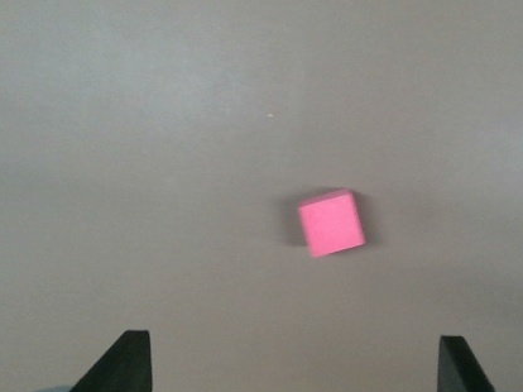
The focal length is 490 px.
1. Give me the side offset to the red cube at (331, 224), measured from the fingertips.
Right 1.6 cm
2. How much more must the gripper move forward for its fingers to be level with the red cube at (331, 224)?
~38.2 cm
